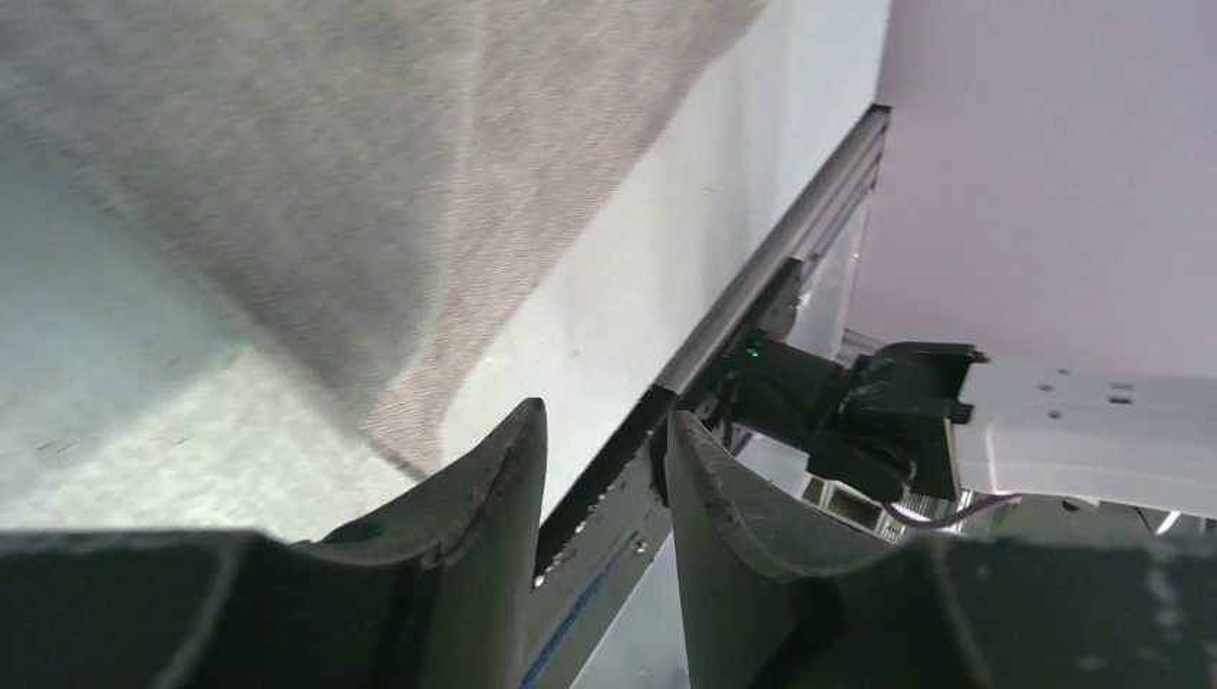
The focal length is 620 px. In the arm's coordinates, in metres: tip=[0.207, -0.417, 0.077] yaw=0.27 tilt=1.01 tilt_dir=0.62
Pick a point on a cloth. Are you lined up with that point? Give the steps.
Cloth: pixel (360, 154)
Going straight down, the gripper lands at: (418, 339)
Offset right in the picture ≈ -0.006 m
Offset up in the picture ≈ 0.056 m
Picture right, in the arm's axes = (cos(yaw), sin(yaw)) = (cos(0.27), sin(0.27)) = (0.964, 0.267)
Picture up, in the arm's axes = (-sin(yaw), cos(yaw)) = (-0.267, 0.964)
Move = offset right · picture right + offset up · picture up = -0.006 · (0.964, 0.267) + 0.056 · (-0.267, 0.964) = (-0.021, 0.052) m
Target = tip + move = (0.207, -0.417) + (-0.021, 0.052) = (0.186, -0.365) m
Length of the move = √((-0.021)² + 0.052²) = 0.056 m
Lined up (within 0.02 m)? 0.056 ≥ 0.02, so no
